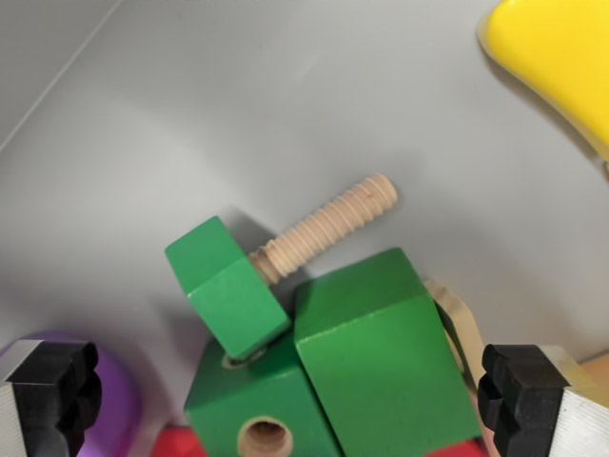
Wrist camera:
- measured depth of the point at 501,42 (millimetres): 107
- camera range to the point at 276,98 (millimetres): 125
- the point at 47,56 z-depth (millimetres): 112
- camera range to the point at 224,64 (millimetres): 122
